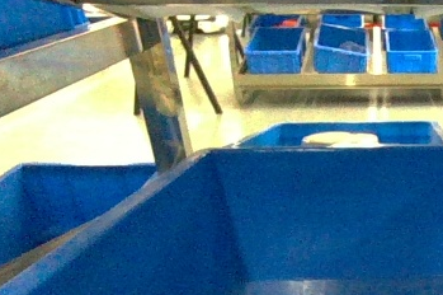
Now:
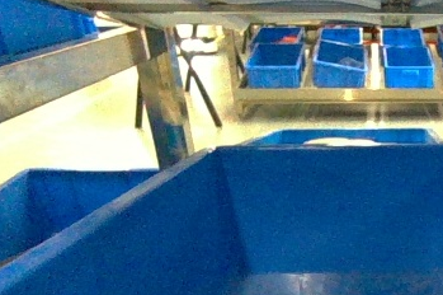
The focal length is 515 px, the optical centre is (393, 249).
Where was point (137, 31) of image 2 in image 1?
[129, 22]
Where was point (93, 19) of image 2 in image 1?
[82, 11]
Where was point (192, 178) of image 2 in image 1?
[185, 187]
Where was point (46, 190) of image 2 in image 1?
[40, 185]
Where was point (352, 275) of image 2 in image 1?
[354, 282]
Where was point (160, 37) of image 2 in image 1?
[153, 28]
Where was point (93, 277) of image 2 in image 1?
out of view
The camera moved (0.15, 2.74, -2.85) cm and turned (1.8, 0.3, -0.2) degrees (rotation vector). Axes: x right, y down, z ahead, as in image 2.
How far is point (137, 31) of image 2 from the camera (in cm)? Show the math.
Same point in image 1: (129, 22)
Lens distortion: small
Corrected for the turn = (129, 22) rotated by (-1.8, -0.3, 0.2) degrees = (130, 40)
Disparity in y = 40 - 31 = 9 px, too small to triangulate
Depth by eye ≈ 86.8 cm
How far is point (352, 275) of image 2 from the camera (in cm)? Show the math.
Same point in image 1: (354, 282)
Lens distortion: small
Corrected for the turn = (354, 282) rotated by (-1.8, -0.3, 0.2) degrees = (351, 298)
Disparity in y = 298 - 275 = 23 px
Pixels from centre = 298 - 249 = 49 px
Depth = (focal length * move down - pixels from centre * move ahead) / disparity = (515 * 2.74 - 49 * (-2.85)) / 23 = (1411.1 - (-139.65)) / 23 = 1550.75 / 23 = 67.4 cm
